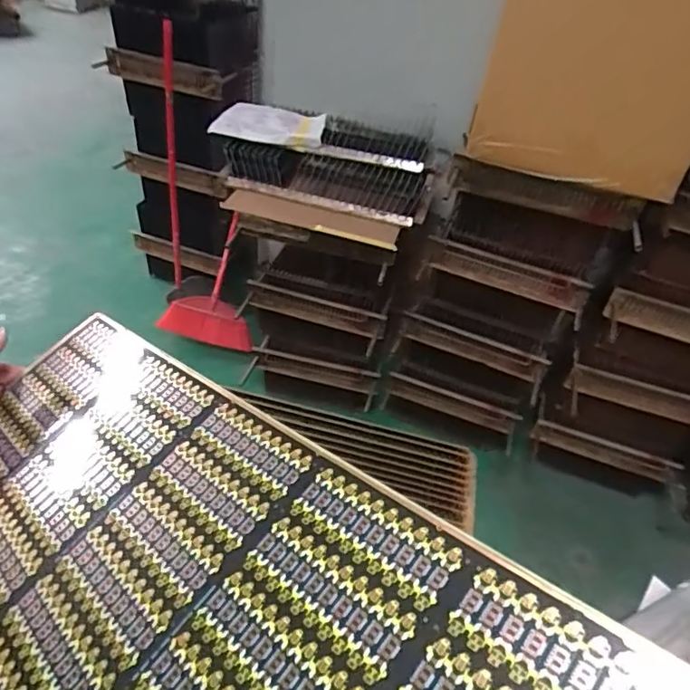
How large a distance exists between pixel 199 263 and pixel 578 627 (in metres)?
2.052

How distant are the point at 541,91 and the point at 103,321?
797 millimetres

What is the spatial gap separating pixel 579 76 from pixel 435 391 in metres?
1.018

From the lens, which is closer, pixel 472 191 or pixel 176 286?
pixel 472 191

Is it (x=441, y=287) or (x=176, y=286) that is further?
(x=176, y=286)

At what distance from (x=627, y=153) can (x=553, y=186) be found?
14.4 cm

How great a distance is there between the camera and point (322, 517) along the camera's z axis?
13.06 inches

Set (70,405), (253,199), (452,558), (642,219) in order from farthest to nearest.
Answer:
(253,199) > (642,219) > (70,405) > (452,558)

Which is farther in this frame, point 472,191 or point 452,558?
point 472,191

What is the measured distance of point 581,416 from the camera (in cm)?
158.8

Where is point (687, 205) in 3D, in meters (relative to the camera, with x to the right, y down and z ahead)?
(0.734, -0.299, 1.175)

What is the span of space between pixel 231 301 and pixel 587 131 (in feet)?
4.574

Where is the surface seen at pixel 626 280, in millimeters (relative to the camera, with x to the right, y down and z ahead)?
(697, -161, 1361)

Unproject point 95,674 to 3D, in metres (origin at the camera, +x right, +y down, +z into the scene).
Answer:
(-0.140, 0.185, 0.308)

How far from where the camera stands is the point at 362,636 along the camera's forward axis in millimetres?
273

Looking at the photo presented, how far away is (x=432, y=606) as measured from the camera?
272 mm

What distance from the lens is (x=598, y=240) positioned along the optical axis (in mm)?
1298

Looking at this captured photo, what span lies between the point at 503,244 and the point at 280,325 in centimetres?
70.2

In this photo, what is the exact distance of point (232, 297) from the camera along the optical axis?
2.055m

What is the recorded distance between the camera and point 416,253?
1423 mm

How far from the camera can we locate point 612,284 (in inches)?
54.38

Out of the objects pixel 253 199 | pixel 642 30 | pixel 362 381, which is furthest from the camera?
pixel 362 381

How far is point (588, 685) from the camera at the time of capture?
0.746 ft
